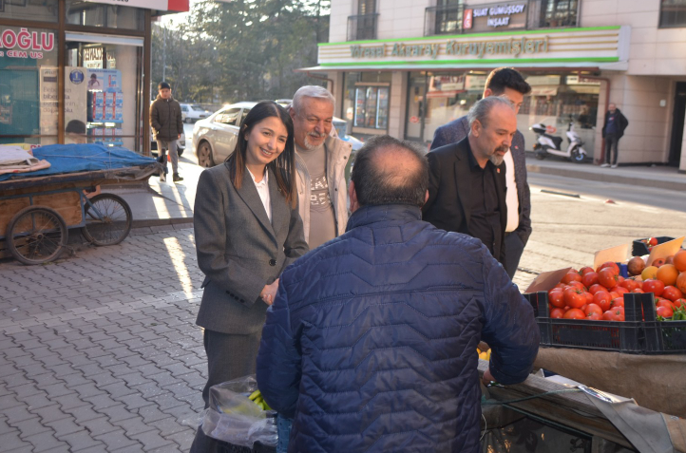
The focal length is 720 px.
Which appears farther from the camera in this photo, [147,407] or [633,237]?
[633,237]

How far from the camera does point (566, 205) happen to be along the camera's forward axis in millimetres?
14353

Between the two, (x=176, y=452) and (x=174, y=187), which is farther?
(x=174, y=187)

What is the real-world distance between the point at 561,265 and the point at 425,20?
23763mm

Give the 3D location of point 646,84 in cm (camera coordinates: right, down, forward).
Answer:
(977, -456, 2335)

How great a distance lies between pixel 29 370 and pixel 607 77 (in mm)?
22132

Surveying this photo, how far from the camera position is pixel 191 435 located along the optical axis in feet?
14.4

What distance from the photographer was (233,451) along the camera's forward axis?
270 cm

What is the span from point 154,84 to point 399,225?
5693cm

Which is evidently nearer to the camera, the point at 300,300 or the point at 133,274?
the point at 300,300

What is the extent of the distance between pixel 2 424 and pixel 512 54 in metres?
24.7

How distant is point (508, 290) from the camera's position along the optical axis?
2187 mm

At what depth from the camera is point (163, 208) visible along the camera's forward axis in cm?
1180

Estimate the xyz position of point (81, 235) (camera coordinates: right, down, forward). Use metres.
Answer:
(-3.42, 0.11, 9.44)

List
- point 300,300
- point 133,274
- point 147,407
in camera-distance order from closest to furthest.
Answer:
point 300,300 → point 147,407 → point 133,274

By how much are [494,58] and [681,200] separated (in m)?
12.6

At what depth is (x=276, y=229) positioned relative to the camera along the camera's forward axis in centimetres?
355

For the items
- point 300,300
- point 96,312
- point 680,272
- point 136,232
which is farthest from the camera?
point 136,232

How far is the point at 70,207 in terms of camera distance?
8816 millimetres

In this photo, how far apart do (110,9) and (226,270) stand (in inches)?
413

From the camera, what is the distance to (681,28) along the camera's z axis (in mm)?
21526

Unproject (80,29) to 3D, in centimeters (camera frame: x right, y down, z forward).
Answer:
(-435, -325, 1192)

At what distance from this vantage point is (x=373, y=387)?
199 cm
